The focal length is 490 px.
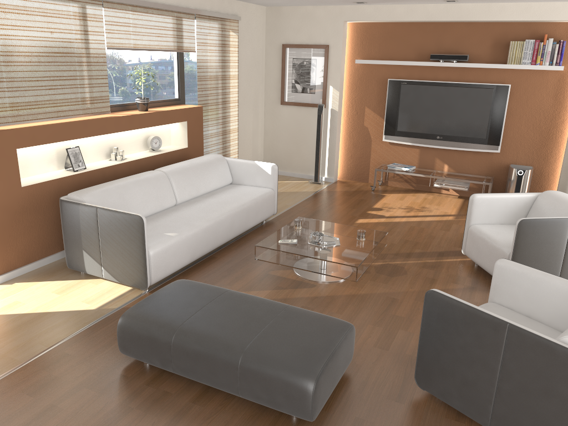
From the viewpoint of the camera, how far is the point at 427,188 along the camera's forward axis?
719 cm

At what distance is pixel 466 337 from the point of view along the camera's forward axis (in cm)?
248

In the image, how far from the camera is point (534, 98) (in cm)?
629

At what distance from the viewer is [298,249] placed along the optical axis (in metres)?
4.05

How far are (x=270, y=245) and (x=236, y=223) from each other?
861mm

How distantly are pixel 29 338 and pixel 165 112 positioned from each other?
9.80ft

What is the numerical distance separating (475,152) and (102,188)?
4950 mm

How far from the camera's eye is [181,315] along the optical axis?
9.48 ft

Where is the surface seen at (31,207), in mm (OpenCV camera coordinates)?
(-2122, -49, 4140)

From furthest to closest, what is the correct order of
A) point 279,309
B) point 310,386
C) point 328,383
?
point 279,309 > point 328,383 > point 310,386

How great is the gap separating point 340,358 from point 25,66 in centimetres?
336

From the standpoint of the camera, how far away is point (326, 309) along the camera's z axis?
12.2 ft

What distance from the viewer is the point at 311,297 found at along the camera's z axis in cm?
390

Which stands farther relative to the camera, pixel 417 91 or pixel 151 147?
pixel 417 91

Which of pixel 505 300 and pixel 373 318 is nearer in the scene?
pixel 505 300

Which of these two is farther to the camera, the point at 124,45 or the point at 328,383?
the point at 124,45

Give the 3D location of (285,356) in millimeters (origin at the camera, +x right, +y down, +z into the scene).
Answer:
(7, 741, 2533)

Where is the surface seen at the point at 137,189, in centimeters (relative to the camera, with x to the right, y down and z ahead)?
(-133, -21, 444)

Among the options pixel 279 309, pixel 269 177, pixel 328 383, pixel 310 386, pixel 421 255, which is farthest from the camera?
pixel 269 177

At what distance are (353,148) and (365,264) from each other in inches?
152

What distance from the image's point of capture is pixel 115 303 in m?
3.71

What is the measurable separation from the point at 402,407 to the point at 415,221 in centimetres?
341

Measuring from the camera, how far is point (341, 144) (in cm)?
759
